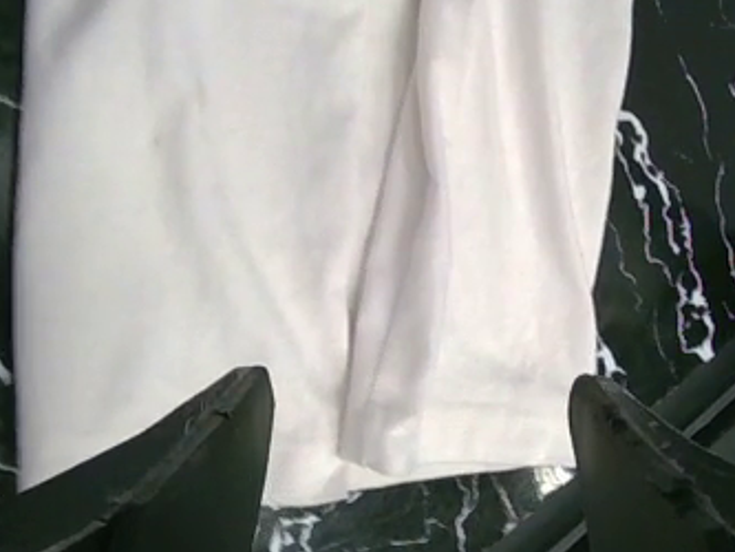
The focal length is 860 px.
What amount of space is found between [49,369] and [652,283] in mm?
272

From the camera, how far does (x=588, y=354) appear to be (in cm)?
37.8

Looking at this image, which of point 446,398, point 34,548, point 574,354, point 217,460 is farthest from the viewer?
point 574,354

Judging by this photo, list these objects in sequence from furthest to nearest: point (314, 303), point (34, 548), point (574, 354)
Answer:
point (574, 354) > point (314, 303) > point (34, 548)

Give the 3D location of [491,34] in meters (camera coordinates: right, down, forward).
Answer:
(0.049, -0.096, 0.338)

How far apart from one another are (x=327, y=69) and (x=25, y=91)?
0.331ft

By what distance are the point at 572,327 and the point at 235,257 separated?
156 mm

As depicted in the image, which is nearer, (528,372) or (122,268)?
(122,268)

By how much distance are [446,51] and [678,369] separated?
210mm

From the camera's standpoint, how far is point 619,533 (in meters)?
0.114

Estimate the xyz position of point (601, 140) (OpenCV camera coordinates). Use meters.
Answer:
(0.101, -0.058, 0.365)

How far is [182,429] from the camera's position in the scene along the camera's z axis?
0.363 feet

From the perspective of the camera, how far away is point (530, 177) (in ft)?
1.170

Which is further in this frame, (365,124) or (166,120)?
(365,124)

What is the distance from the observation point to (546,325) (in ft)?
1.210

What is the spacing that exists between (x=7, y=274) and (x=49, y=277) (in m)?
0.013

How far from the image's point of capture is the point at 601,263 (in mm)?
392

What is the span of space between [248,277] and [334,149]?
2.22 inches

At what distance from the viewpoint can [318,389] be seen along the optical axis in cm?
31.9

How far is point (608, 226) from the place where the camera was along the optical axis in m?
0.390

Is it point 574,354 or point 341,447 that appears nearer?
point 341,447

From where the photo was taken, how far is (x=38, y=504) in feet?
0.286

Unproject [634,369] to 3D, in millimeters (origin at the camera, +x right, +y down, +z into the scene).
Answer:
(130, 46, 410)
